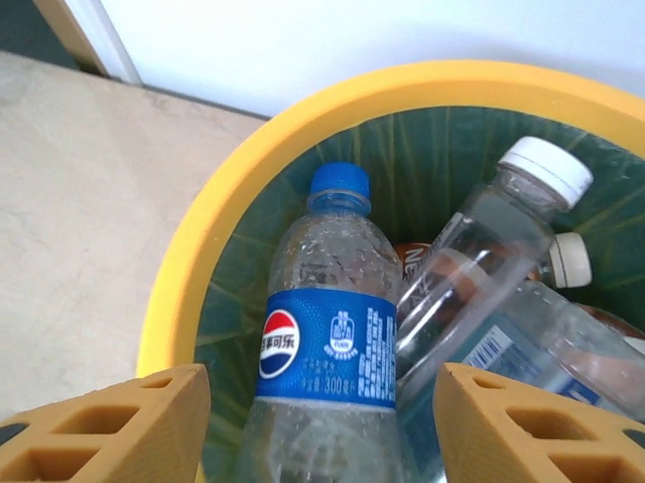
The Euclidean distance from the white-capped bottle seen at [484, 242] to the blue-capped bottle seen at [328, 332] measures 0.090 m.
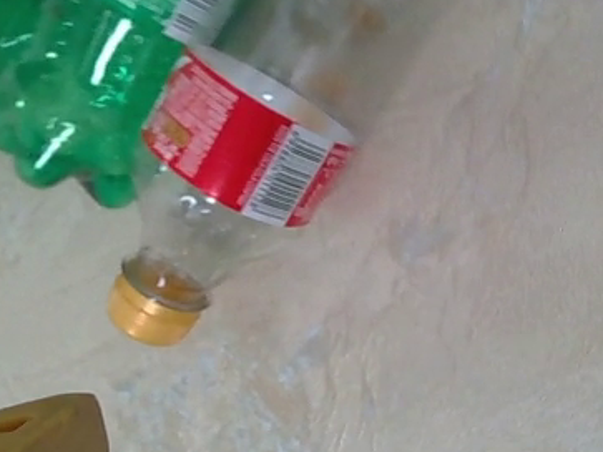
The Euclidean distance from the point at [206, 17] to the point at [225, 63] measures 0.032 m.
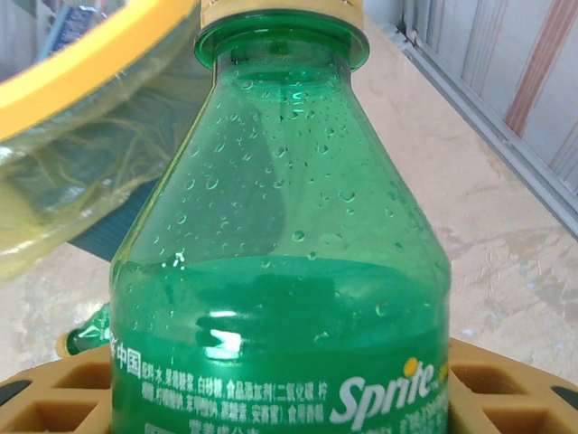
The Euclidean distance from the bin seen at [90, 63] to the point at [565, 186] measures 0.483 m.
